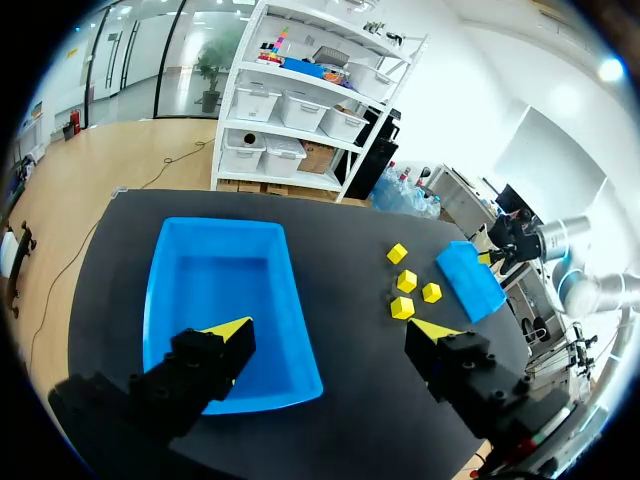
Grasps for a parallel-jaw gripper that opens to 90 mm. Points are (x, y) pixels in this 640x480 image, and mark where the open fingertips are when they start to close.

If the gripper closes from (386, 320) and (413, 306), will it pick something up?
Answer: Yes

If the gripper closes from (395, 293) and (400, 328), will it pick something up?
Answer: Yes

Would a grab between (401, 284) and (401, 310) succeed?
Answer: No

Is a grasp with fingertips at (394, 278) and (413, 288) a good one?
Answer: Yes

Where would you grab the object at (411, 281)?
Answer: [[391, 278], [416, 292]]

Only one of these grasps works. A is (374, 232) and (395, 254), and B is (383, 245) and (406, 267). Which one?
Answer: B

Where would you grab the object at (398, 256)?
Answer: [[387, 248], [402, 263]]

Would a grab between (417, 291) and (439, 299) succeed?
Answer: Yes

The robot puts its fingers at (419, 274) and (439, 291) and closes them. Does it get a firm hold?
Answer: No

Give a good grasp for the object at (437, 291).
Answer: [[417, 286], [439, 302]]

